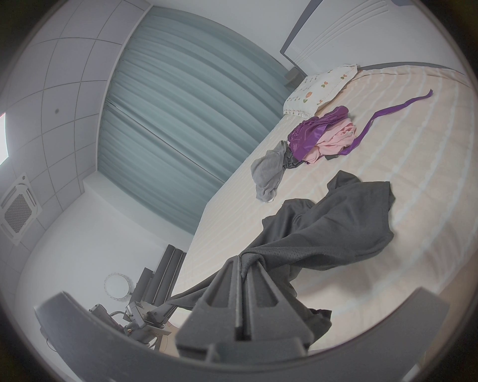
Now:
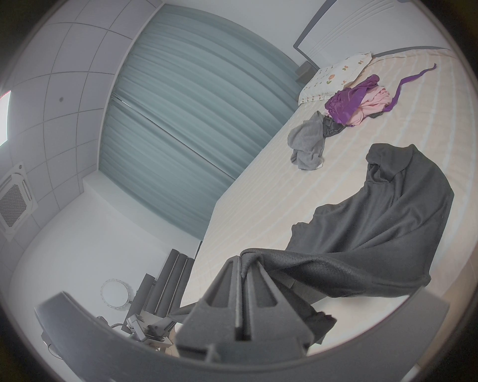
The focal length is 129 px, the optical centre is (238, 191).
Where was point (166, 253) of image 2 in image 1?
[163, 248]
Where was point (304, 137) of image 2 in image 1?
[262, 171]
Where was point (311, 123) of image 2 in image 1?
[271, 156]
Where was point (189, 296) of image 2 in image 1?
[177, 288]
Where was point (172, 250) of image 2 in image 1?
[169, 245]
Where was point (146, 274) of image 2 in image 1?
[145, 268]
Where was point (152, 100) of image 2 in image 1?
[144, 107]
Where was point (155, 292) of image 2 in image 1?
[153, 284]
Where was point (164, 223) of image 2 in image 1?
[160, 220]
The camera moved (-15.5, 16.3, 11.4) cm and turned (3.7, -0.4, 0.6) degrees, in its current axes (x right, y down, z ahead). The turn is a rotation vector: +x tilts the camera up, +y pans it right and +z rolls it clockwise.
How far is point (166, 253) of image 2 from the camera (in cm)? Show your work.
Same point in image 1: (163, 248)
Lens distortion: too large to triangulate
Estimated depth ≈ 224.5 cm
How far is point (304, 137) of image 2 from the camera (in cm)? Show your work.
Same point in image 1: (262, 171)
Lens distortion: too large to triangulate
Estimated depth ≈ 46.0 cm
